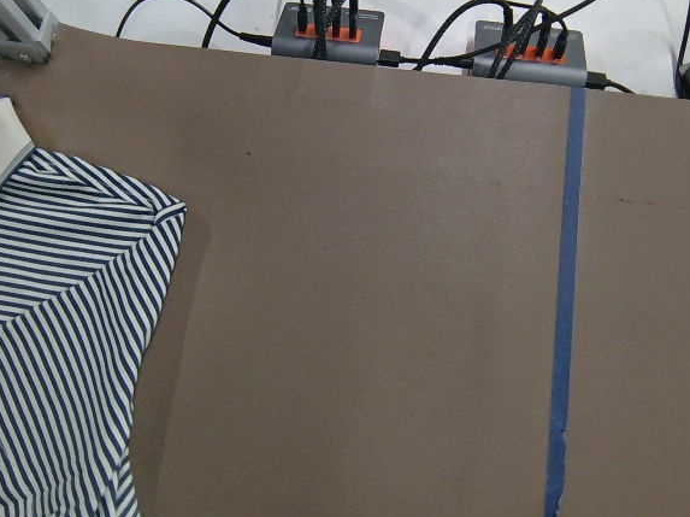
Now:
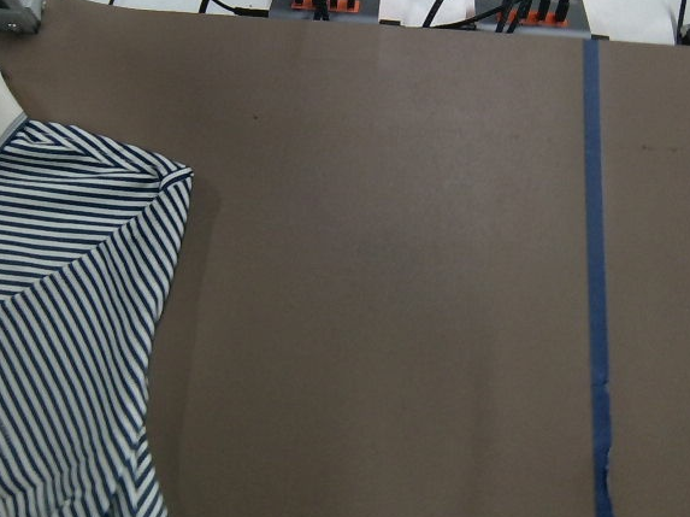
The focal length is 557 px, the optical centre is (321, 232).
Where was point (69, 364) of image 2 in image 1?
[62, 385]
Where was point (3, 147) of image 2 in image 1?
[10, 175]
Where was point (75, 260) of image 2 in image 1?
[72, 286]
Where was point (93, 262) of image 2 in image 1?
[89, 288]
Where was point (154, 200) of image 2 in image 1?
[149, 233]
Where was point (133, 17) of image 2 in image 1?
[138, 50]
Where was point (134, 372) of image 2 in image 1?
[120, 399]
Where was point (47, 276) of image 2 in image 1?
[46, 300]
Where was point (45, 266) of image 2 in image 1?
[44, 291]
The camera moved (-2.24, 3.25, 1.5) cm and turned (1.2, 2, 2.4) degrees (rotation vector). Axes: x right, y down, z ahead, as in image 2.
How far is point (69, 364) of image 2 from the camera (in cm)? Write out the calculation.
In image 1: (62, 385)
Lens distortion: small
Corrected for the turn = (62, 385) rotated by (-1.2, -2, -2.4) degrees = (43, 412)
Disparity in y = 412 - 364 = 48 px
Pixels from centre = 412 - 232 = 180 px
Depth = (focal length * move down - pixels from centre * move ahead) / disparity = (557 * 3.25 - 180 * 1.5) / 48 = (1810.25 - 270) / 48 = 1540.25 / 48 = 32.1 cm
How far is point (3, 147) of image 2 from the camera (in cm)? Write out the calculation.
In image 1: (10, 175)
Lens distortion: small
Corrected for the turn = (10, 175) rotated by (-1.2, -2, -2.4) degrees = (-17, 199)
Disparity in y = 199 - 147 = 52 px
Pixels from centre = 199 - 232 = -33 px
Depth = (focal length * move down - pixels from centre * move ahead) / disparity = (557 * 3.25 - (-33) * 1.5) / 52 = (1810.25 - (-49.5)) / 52 = 1859.75 / 52 = 35.8 cm
